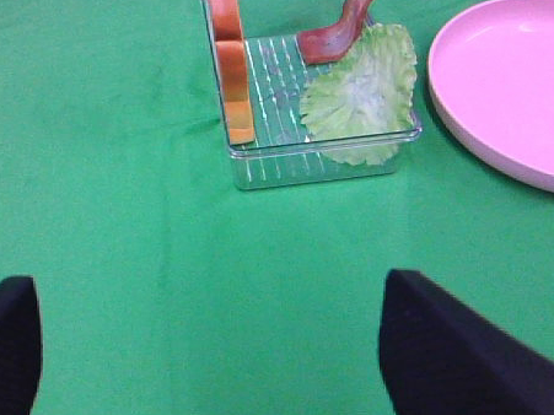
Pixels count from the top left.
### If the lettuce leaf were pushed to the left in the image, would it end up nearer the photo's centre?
yes

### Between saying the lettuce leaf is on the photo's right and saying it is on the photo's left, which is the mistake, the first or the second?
the second

